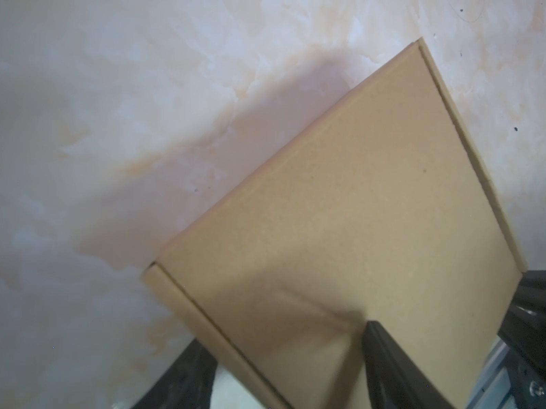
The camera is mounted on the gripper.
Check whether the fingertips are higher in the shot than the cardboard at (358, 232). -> No.
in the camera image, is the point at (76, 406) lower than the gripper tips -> Yes.
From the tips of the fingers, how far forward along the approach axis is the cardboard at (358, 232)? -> 0.6 in.
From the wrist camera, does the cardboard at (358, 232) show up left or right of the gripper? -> Right.
